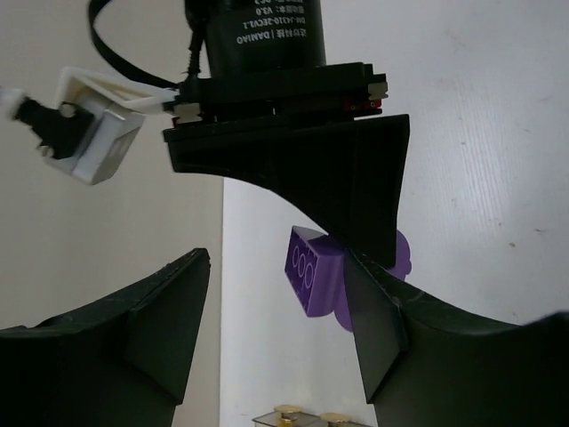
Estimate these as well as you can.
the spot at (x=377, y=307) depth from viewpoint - 4 inches
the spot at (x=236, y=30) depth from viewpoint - 6 inches
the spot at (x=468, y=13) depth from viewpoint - 17 inches
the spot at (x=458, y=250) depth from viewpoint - 16 inches
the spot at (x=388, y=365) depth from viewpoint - 3 inches
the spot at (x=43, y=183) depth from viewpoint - 19 inches
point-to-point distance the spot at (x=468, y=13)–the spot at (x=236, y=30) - 17 inches
